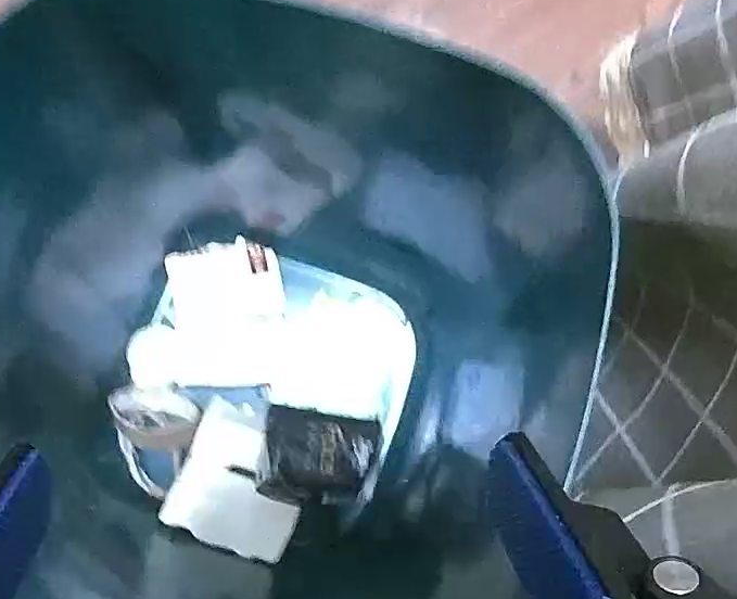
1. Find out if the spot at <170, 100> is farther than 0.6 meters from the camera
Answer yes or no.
No
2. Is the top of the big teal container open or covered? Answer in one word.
Open
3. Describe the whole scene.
The camera looks down into a deep, glossy, dark teal container with white items and a dark packet at the bottom, some of them washed out by bright light. Two blue-padded gripper fingers reach in from the lower edges. Grey fabric with pale crossing lines is on the right, and a pinkish surface shows at the top.
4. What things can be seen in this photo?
Dark teal bin, assorted trash, checked fabric, gripper fingers
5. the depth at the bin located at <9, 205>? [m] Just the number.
0.241
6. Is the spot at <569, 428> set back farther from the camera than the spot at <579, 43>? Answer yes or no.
No
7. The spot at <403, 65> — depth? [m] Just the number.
0.208
